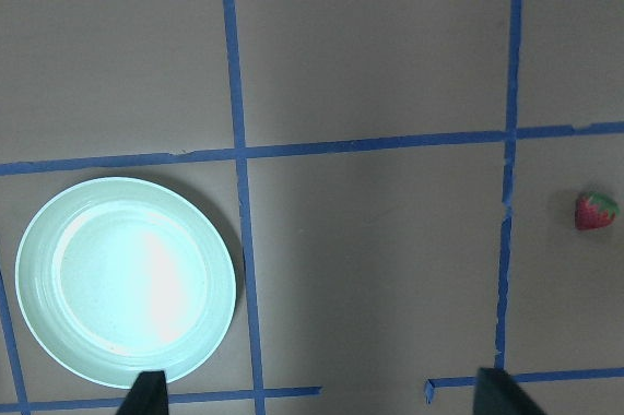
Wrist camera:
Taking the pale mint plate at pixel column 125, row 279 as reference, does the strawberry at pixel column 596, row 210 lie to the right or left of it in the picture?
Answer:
right
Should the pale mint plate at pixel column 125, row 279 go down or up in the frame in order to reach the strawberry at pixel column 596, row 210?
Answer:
up
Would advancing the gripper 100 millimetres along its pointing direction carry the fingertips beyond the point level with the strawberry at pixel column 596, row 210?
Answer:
No
